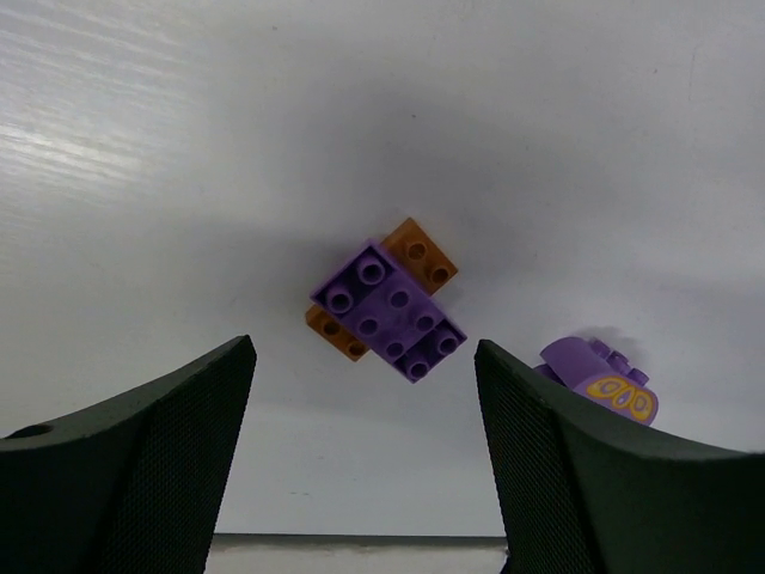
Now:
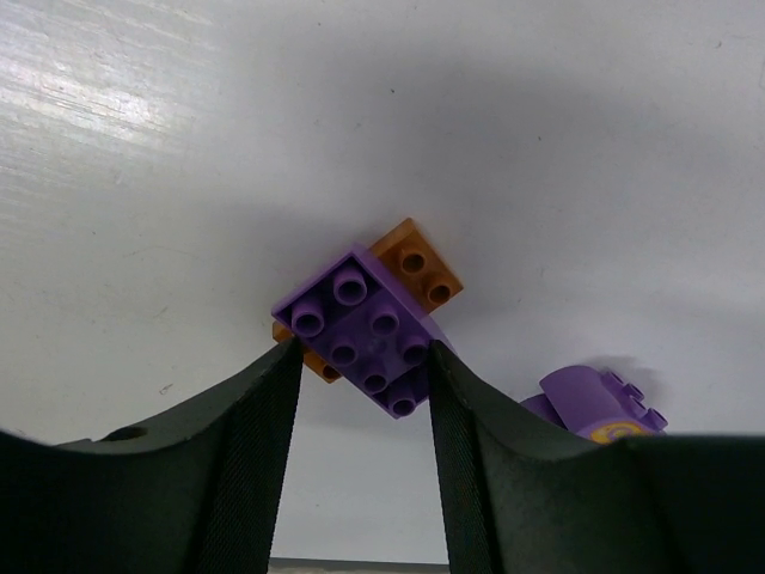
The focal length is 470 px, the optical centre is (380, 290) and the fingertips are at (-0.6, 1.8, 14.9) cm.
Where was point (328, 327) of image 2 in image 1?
[355, 304]
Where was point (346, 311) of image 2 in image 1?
[368, 290]
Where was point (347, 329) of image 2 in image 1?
[370, 305]
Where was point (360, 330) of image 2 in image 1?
[381, 306]
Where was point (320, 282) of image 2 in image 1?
[348, 267]
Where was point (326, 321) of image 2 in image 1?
[354, 299]
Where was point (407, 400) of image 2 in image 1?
[421, 363]
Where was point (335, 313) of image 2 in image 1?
[360, 293]
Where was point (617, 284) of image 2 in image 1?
[597, 264]
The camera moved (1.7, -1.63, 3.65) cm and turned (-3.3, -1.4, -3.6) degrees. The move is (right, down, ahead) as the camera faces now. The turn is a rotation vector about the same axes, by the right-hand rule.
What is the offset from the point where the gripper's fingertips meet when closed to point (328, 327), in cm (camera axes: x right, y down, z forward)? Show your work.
In image 1: (355, 304)
Lens distortion: small
With the camera's turn undone = (355, 304) rotated by (3.3, 1.4, 3.6) degrees = (367, 276)
Shift in y = 276 − 327 = -51 px
Pixels from centre = 276 − 290 = -14 px
Depth = (focal length × move down − pixels from centre × move ahead) / shift = (470 × (-1.63) − (-14) × 3.65) / (-51) = (-766.1 − (-51.1)) / (-51) = -715 / (-51) = 14.0 cm
Right of the camera = (x − centre x) × depth / focal length = (328 − 380) × 14.0 / 470 = -1.5 cm
Down from the camera = (y − centre y) × depth / focal length = (327 − 290) × 14.0 / 470 = 1.1 cm
From the fingertips = (right, down, depth) − fingertips = (-1.5, 1.1, 14.0) − (-0.6, 1.8, 14.9) = (-0.9, -0.7, -0.9) cm
If I closed now, would that point be between the fingertips? maybe
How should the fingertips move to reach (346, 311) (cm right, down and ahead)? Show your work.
In image 1: (368, 290)
Lens distortion: small
With the camera's turn undone = (368, 290) rotated by (3.3, 1.4, 3.6) degrees = (380, 263)
Shift in y = 263 − 311 = -48 px
Pixels from centre = 263 − 290 = -27 px
Depth = (focal length × move down − pixels from centre × move ahead) / shift = (470 × (-1.63) − (-27) × 3.65) / (-48) = (-766.1 − (-98.55)) / (-48) = -667.55 / (-48) = 13.9 cm
Right of the camera = (x − centre x) × depth / focal length = (346 − 380) × 13.9 / 470 = -1.0 cm
Down from the camera = (y − centre y) × depth / focal length = (311 − 290) × 13.9 / 470 = 0.6 cm
From the fingertips = (right, down, depth) − fingertips = (-1.0, 0.6, 13.9) − (-0.6, 1.8, 14.9) = (-0.4, -1.2, -1.0) cm
If I closed now, would that point be between the fingertips? maybe
